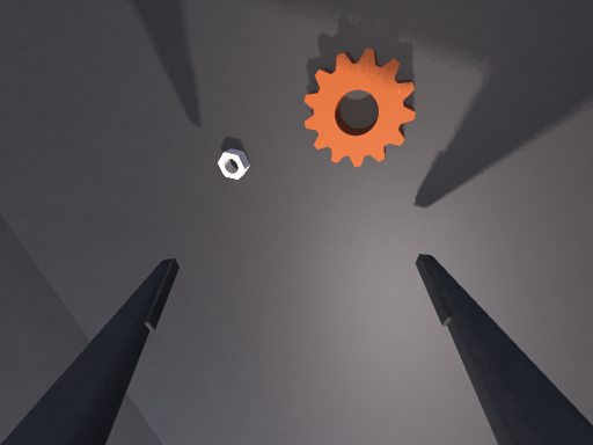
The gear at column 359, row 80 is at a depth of 4 inches.
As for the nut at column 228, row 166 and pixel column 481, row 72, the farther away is the nut at column 228, row 166.
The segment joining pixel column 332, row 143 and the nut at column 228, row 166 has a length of 2 inches.
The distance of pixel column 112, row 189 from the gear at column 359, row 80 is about 7 inches.
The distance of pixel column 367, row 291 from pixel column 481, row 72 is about 5 inches.
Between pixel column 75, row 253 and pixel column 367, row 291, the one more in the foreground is pixel column 367, row 291.
